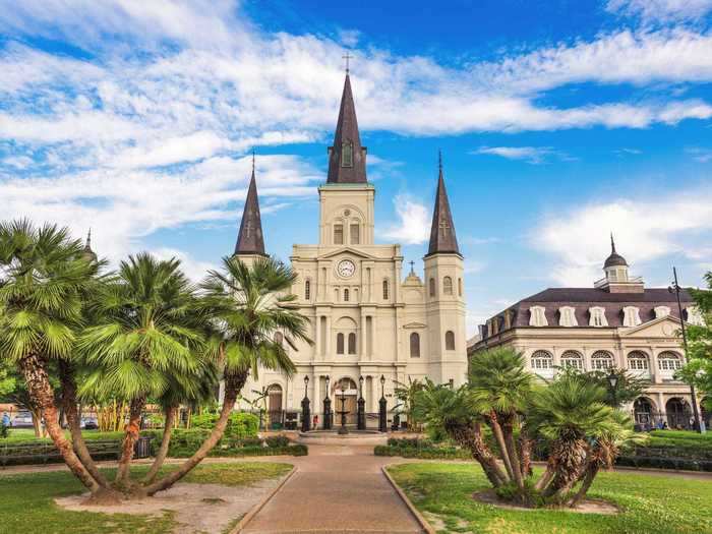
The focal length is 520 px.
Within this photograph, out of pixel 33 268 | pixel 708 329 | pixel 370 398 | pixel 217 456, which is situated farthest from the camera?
pixel 370 398

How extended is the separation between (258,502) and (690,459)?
16.1 meters

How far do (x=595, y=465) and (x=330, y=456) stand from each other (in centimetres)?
1516

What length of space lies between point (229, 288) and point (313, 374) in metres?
35.6

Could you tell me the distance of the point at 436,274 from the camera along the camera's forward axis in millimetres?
49844

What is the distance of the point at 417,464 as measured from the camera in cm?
2053

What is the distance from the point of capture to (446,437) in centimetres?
1335

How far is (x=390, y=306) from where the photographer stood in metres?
50.4

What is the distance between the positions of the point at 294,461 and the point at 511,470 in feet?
38.5

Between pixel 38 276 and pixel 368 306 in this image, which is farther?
pixel 368 306

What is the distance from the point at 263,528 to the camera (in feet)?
34.2

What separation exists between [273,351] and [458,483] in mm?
6684

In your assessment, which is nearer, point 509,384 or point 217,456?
point 509,384

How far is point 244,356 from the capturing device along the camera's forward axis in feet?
43.7

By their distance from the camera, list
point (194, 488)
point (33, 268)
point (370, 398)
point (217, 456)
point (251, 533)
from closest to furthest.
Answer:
point (251, 533), point (33, 268), point (194, 488), point (217, 456), point (370, 398)

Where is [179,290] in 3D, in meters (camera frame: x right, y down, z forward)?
(-4.49, 0.60, 13.36)

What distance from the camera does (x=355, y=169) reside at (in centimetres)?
5519

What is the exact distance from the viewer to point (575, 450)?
11016mm

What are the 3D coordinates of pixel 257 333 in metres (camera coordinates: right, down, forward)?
(-2.60, 1.75, 13.93)

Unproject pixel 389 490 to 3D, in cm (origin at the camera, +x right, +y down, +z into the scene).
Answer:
(93, 627, 1470)

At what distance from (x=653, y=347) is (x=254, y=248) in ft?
128

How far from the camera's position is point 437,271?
4975 centimetres

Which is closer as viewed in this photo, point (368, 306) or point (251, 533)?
point (251, 533)
